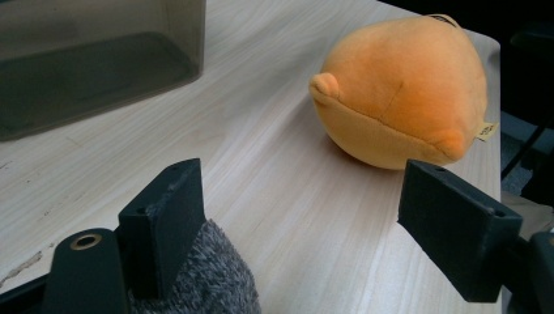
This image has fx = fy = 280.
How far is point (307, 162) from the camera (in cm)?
24.4
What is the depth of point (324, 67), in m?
0.211
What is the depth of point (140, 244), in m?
0.066
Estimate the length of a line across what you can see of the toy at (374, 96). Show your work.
Actual span ≈ 12.4 cm
Opposite edges: (315, 104), (485, 83)
Span in the image = √((485 - 315)² + (104 - 83)²) = 171 px
